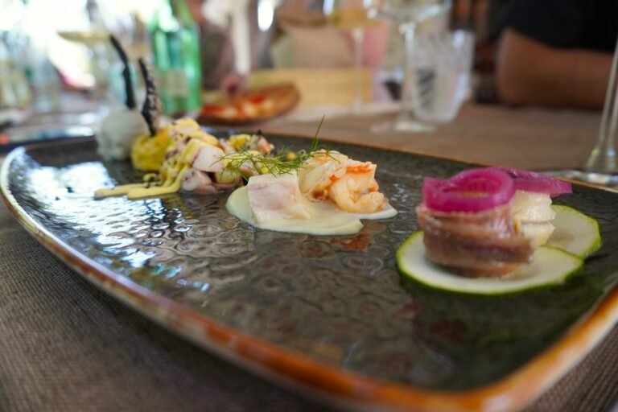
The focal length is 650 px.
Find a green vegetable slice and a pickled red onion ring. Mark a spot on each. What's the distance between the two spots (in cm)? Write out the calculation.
Green vegetable slice: pixel (516, 282), depth ≈ 19.0 cm
Pickled red onion ring: pixel (468, 191), depth ≈ 20.4 cm
Offset in the image plane ≈ 2.9 cm
Depth offset = 20.4 - 19.0 = 1.4 cm
Distance = sqrt(offset in the image plane^2 + depth offset^2) = sqrt(2.9^2 + 1.4^2) = 3.2 cm
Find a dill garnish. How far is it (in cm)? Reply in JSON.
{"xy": [273, 160], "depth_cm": 27.0}
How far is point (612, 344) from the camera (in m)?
0.187
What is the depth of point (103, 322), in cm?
19.5
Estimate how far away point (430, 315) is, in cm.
17.6
